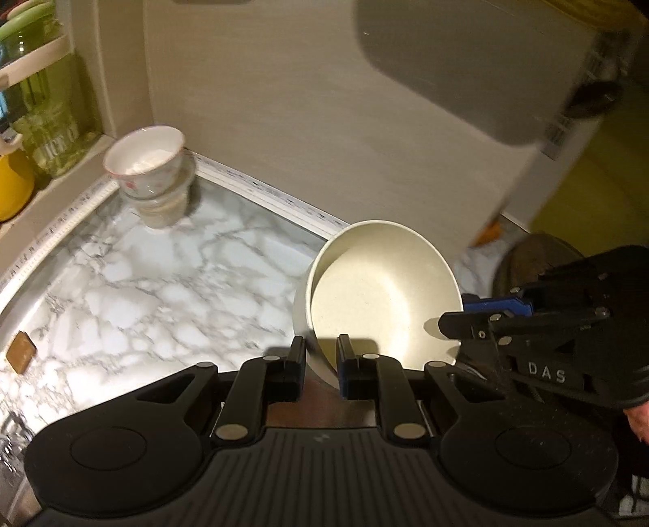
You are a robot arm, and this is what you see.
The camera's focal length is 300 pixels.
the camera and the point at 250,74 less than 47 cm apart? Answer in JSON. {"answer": true}
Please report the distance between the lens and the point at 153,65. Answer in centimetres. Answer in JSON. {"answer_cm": 30.8}
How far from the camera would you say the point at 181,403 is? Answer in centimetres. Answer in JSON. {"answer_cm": 6.8}
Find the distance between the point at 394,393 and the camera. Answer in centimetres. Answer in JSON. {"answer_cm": 7.8}
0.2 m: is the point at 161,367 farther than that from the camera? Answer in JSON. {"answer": true}
